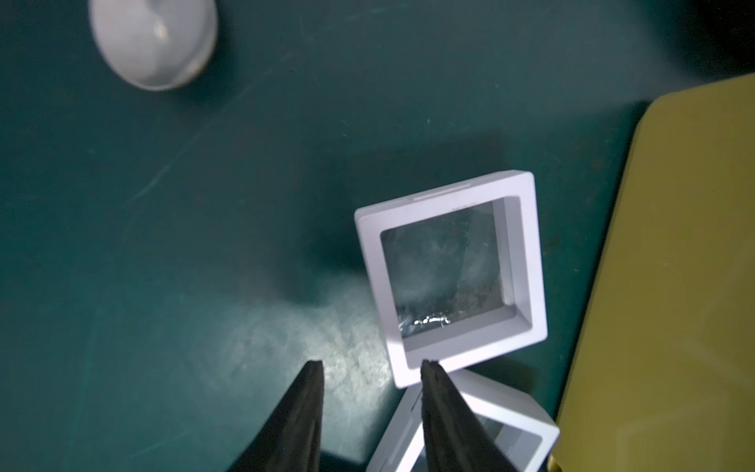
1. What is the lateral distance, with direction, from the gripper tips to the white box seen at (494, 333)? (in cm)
The lateral offset of the white box seen at (494, 333) from the gripper fingertips is 5.0 centimeters to the right.
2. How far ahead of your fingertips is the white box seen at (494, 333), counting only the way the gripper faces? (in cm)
To be level with the white box seen at (494, 333), the gripper must still advance 1.8 centimeters.
